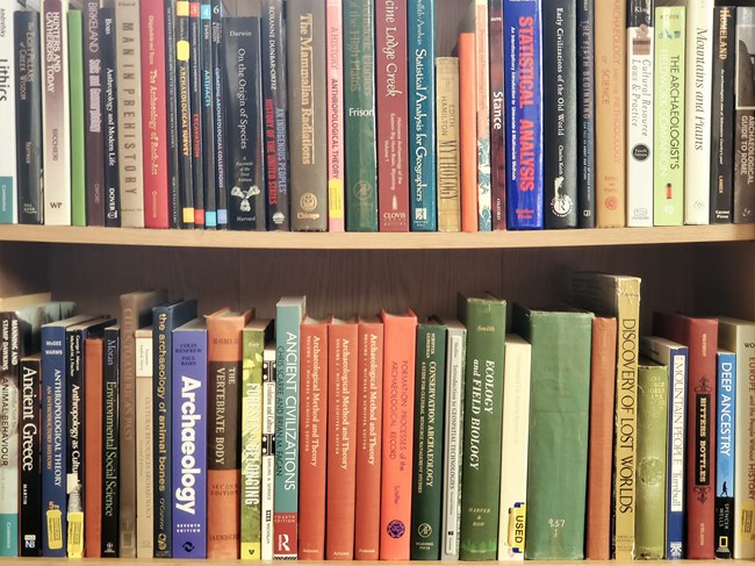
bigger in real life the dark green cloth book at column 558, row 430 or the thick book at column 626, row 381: the thick book
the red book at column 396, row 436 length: 24.3 cm
